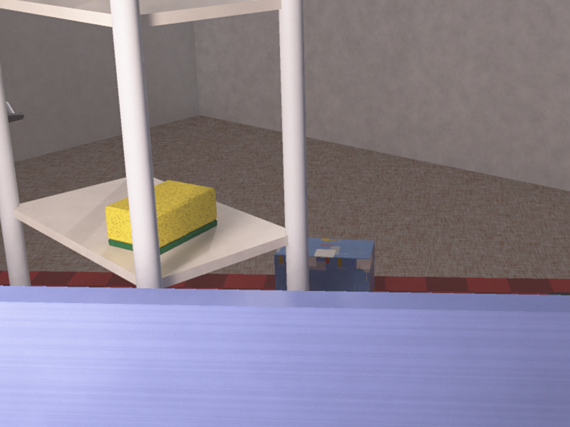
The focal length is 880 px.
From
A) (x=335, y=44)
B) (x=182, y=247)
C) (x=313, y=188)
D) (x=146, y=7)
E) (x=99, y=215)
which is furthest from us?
(x=335, y=44)

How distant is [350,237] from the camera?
325.5cm

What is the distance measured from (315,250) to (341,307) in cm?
73.2

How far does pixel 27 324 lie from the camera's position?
1.544 ft

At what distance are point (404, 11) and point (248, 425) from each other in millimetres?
3713

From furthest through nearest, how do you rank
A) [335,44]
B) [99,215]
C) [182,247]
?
[335,44] → [99,215] → [182,247]

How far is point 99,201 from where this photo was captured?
0.93 m

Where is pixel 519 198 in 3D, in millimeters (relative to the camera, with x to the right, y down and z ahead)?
(958, -63, 3616)

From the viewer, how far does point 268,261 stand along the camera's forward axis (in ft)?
10.04

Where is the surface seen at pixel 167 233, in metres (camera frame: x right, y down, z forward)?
(-0.105, 0.018, 0.790)

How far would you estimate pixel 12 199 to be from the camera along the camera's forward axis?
3.005ft

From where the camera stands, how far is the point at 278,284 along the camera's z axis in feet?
3.89

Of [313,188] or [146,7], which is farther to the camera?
[313,188]

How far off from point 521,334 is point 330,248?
2.448 ft

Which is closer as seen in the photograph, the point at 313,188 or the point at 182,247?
the point at 182,247

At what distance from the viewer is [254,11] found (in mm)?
737

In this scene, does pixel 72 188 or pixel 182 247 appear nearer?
pixel 182 247

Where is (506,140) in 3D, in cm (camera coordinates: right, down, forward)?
(96.0, -31.6, 381.9)

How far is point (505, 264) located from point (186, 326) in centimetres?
264.4

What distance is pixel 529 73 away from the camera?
366.4cm

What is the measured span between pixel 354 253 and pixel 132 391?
2.334 feet

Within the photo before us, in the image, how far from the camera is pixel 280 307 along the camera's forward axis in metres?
0.45

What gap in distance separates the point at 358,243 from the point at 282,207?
7.851ft
